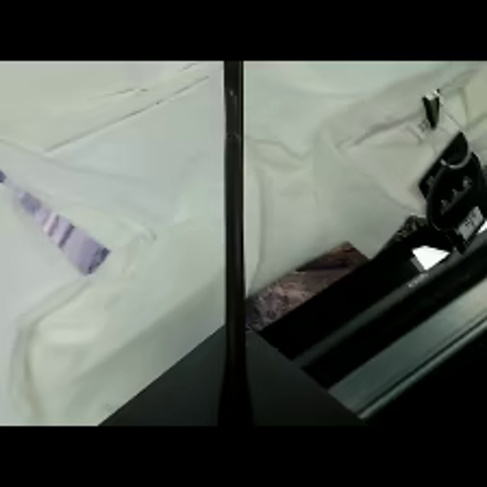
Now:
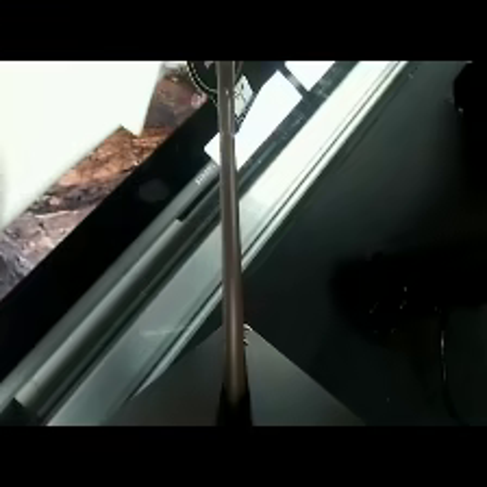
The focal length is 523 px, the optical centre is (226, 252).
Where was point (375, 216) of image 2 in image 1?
out of view
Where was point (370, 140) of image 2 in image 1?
out of view
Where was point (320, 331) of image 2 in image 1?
out of view
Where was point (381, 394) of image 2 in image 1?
out of view
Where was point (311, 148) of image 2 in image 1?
out of view
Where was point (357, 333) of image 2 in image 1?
out of view
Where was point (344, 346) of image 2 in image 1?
out of view
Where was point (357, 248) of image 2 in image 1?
out of view
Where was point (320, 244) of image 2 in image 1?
out of view
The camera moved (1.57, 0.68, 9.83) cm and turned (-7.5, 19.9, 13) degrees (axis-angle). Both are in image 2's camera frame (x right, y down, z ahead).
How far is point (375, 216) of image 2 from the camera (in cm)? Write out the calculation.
Same point in image 1: out of view, so can't triangulate
Estimated depth ~ 46.0 cm
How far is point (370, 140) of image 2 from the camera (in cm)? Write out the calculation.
Same point in image 1: out of view, so can't triangulate
Estimated depth ~ 47.7 cm
